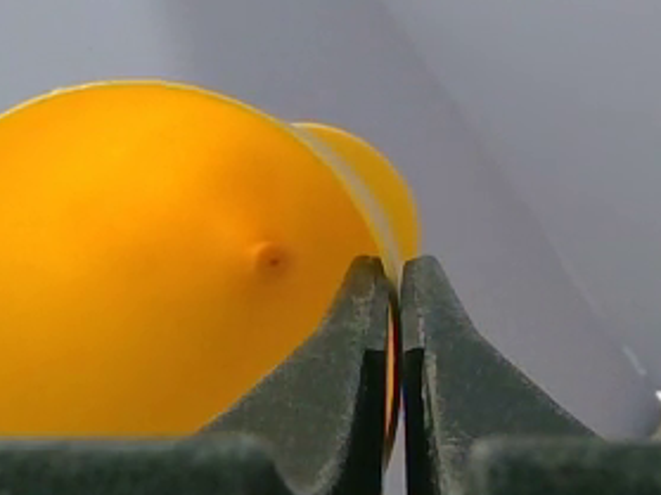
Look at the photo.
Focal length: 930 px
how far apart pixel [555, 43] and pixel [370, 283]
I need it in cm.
~78.4 centimeters
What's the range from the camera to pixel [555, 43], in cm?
~85.9 centimeters
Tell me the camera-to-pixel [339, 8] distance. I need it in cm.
~97.7 centimeters
